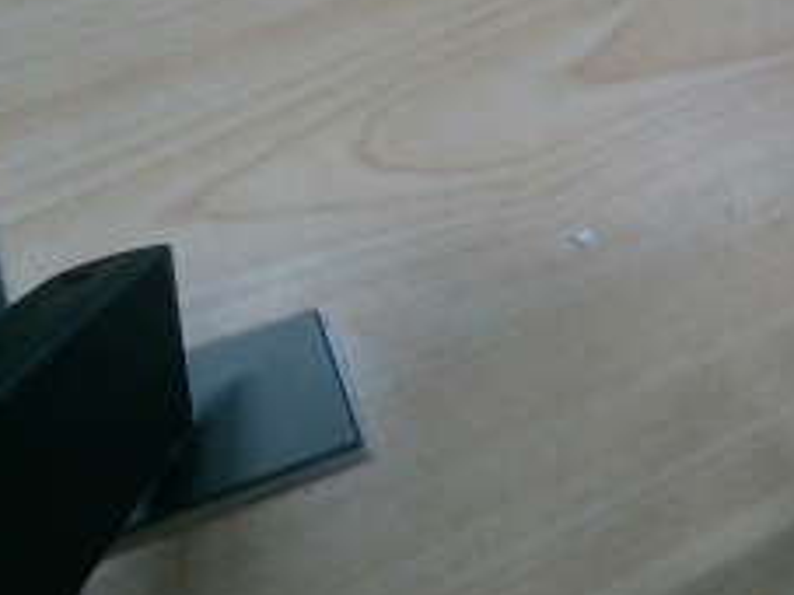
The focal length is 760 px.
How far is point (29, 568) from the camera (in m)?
0.061
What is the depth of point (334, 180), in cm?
12.7
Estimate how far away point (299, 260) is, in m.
0.119
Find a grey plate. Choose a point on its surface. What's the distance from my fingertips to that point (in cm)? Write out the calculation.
Where the fingertips would meet: at (551, 302), depth: about 11.4 cm
Grey plate: at (274, 414), depth: about 10.4 cm
Forward = object depth - fingertip depth = 10.4 - 11.4 = -1.0 cm
Right of the fingertips: about -3.9 cm
Down from the fingertips: about 1.5 cm
Total distance = sqrt(forward^2 + right^2 + down^2) = sqrt((-1.0)^2 + (-3.9)^2 + 1.5^2) = 4.3 cm
